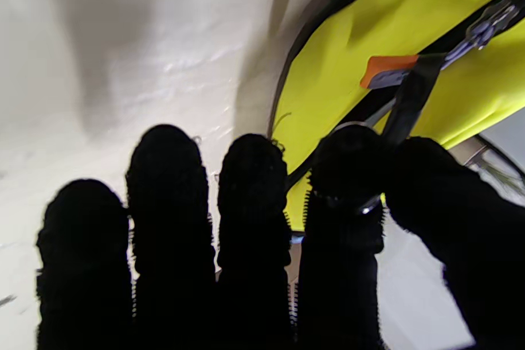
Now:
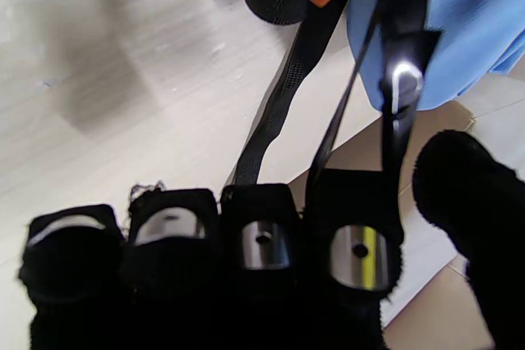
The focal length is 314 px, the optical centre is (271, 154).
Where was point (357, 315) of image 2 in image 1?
on the gripper
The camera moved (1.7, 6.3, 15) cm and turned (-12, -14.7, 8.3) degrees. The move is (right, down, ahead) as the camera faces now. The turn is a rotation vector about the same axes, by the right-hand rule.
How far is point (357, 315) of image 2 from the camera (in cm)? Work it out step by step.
Match in image 1: it moves with the camera, so can't triangulate
Estimated depth ≈ 6.0 cm
